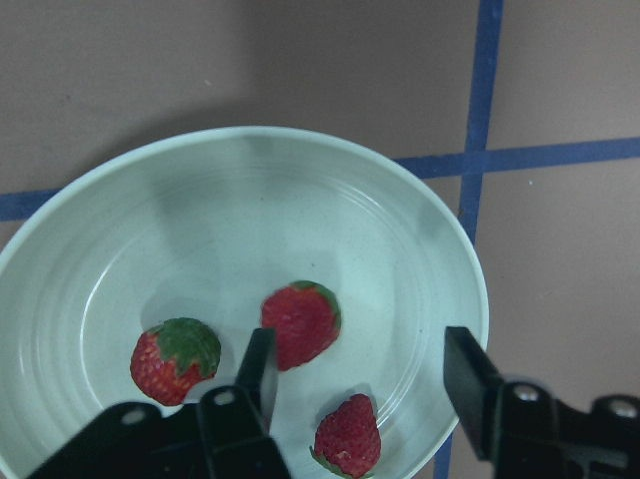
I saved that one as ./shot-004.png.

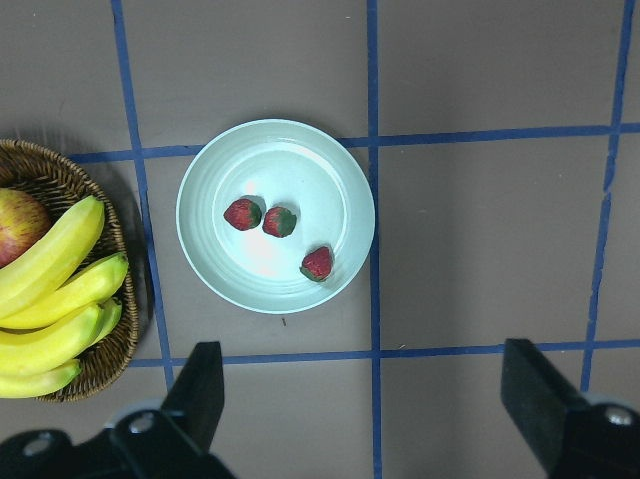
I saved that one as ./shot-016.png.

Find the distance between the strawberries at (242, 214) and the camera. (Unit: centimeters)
45.3
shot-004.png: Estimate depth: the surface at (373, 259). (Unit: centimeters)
19.6
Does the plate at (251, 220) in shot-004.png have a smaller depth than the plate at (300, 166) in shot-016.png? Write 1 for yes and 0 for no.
1
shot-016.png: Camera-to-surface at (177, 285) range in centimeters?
50.9
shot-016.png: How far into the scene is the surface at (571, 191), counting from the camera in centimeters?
47.7
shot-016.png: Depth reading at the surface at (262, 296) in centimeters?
49.1
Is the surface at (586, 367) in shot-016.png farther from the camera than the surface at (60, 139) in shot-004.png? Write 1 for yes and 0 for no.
1
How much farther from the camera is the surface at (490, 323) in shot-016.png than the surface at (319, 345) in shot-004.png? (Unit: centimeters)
32.6
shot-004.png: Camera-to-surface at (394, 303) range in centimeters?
20.7
